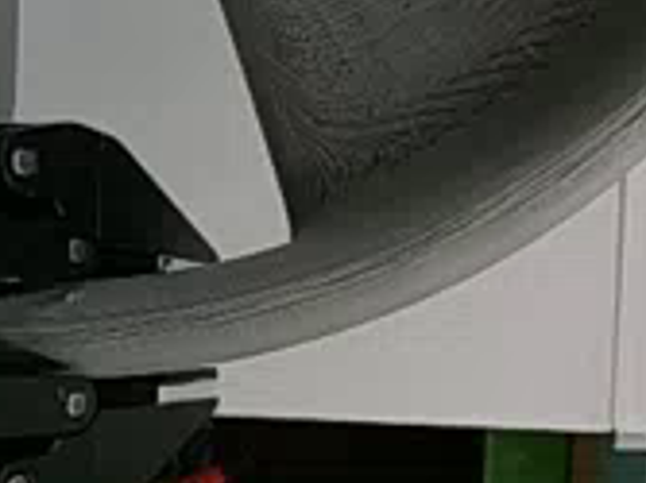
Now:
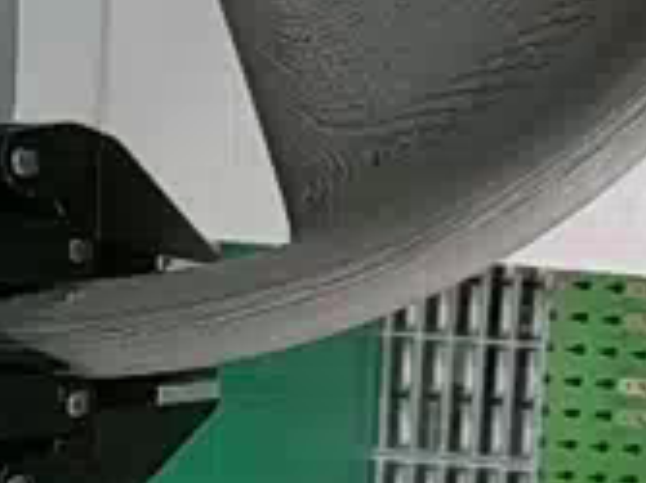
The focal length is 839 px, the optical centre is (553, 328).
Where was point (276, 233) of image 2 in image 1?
out of view
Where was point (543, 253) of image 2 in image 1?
out of view
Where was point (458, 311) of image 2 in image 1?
hidden
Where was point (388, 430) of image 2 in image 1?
out of view
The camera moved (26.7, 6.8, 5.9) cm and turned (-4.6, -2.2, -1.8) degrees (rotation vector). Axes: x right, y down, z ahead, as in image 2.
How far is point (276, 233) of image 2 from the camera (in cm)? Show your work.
Match in image 1: out of view, so can't triangulate
Depth ≈ 39.9 cm
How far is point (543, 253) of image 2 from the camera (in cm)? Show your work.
Match in image 1: out of view, so can't triangulate
Depth ≈ 40.6 cm
